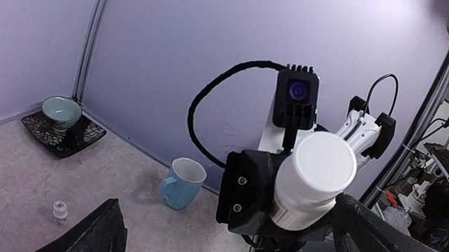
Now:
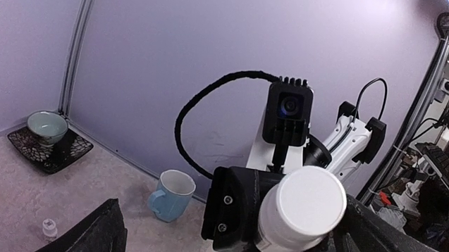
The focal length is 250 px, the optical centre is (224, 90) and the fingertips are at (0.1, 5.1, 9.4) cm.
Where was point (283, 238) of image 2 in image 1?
[300, 200]
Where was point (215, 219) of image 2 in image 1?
[229, 201]
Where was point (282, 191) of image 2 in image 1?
[298, 153]
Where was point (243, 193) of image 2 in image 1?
[258, 171]
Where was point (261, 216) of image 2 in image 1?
[278, 183]
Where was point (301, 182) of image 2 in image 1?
[314, 145]
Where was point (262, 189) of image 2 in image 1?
[275, 166]
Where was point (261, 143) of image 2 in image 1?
[271, 127]
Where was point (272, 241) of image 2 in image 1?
[289, 206]
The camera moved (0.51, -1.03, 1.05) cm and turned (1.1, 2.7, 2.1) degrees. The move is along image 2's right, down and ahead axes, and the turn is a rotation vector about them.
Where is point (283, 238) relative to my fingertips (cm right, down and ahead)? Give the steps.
Match in image 1: (300, 200)
Lens distortion: too large to triangulate
Depth by eye ≈ 7.9 cm
Right of the camera ≈ 2.2 cm
Down from the camera ≈ 5.4 cm
From the fingertips = (right, down, depth) - fingertips = (2.2, 5.4, 7.9) - (0.1, 5.1, 9.4) = (2.1, 0.3, -1.5) cm
Between the fingers? maybe
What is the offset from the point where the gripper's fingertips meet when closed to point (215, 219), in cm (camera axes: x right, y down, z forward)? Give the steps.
Match in image 1: (229, 201)
Lens distortion: too large to triangulate
Depth by eye ≈ 16.6 cm
Right of the camera ≈ -0.7 cm
Down from the camera ≈ 9.4 cm
From the fingertips = (right, down, depth) - fingertips = (-0.7, 9.4, 16.6) - (0.1, 5.1, 9.4) = (-0.8, 4.3, 7.2) cm
Between the fingers? no
